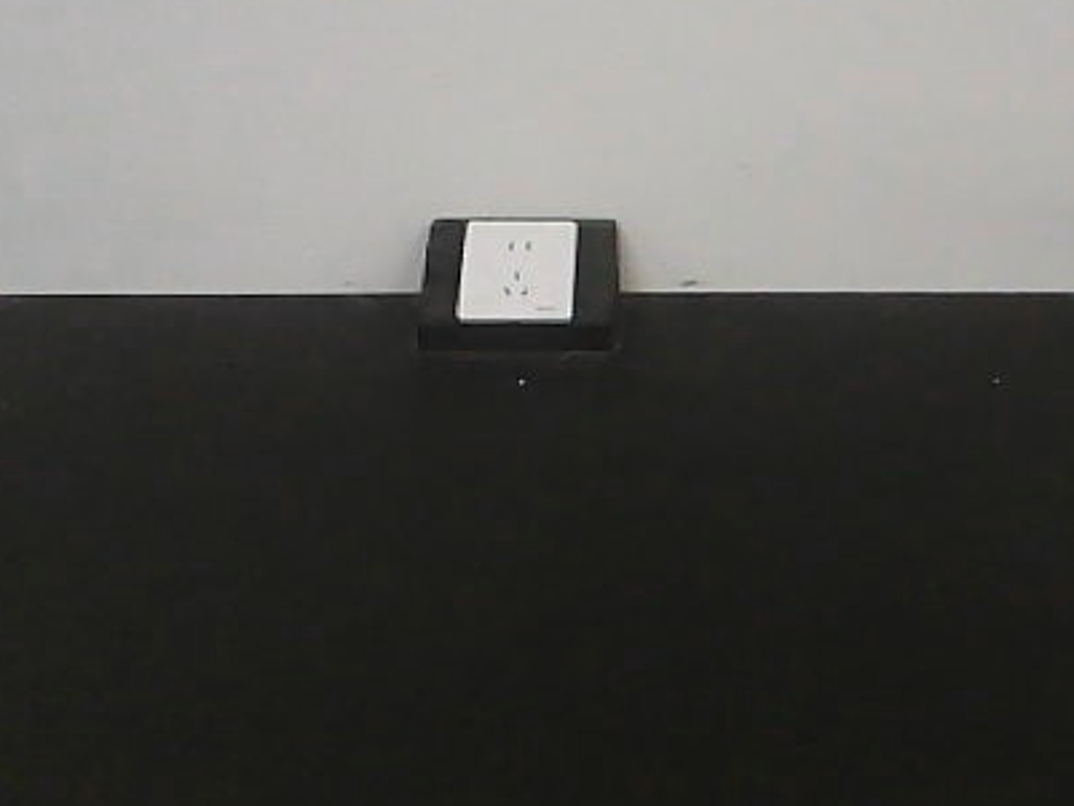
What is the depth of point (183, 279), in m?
1.071
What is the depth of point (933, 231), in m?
1.054
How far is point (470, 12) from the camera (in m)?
0.972
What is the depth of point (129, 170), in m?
1.034
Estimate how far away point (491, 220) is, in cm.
102.6
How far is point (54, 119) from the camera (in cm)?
101.3
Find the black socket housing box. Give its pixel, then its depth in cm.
(595, 328), 99.0 cm
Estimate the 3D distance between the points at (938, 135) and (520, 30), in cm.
32.9
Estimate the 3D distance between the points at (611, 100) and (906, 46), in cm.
22.7
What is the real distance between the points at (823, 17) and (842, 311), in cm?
23.6
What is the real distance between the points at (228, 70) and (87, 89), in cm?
11.3
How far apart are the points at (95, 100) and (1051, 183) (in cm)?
74.3
